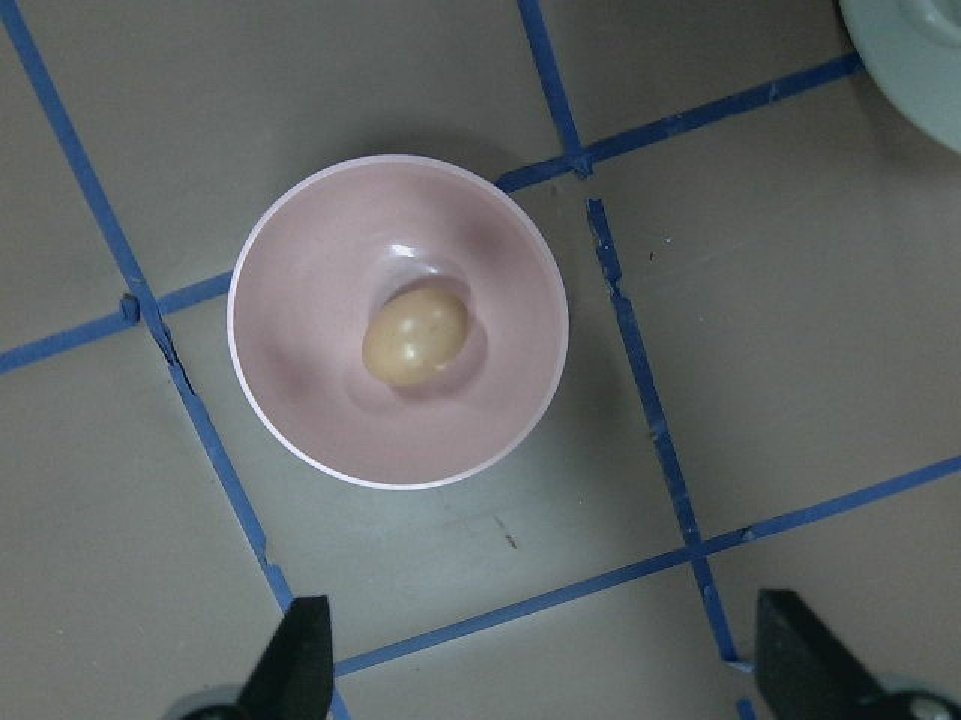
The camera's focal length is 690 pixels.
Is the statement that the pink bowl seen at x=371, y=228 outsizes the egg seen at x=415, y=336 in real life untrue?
No.
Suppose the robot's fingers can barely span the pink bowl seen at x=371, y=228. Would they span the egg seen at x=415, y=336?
Yes.
